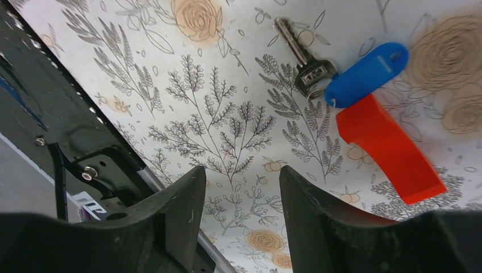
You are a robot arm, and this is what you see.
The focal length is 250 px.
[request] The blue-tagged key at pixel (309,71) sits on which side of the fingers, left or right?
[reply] right
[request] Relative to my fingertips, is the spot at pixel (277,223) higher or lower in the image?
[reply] lower
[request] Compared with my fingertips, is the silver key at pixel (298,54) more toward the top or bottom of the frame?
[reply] top
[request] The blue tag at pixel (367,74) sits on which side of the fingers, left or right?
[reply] right
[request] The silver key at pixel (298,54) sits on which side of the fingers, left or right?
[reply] right
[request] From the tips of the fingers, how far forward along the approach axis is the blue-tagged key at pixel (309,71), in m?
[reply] 0.044 metres
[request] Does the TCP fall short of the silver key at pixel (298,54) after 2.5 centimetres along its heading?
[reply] yes
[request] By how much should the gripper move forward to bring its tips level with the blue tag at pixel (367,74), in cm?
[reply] 3.6 centimetres
